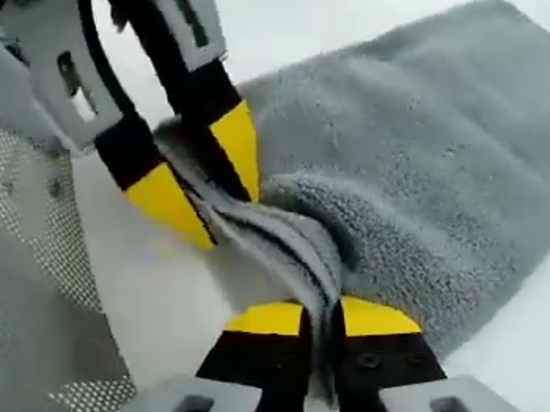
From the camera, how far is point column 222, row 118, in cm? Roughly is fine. 14
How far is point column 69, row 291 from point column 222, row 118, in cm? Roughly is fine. 13
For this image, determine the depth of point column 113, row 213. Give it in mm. 179
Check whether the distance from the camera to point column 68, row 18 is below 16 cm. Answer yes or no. Yes
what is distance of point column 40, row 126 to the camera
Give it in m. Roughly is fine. 0.10
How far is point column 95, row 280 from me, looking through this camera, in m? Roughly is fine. 0.16
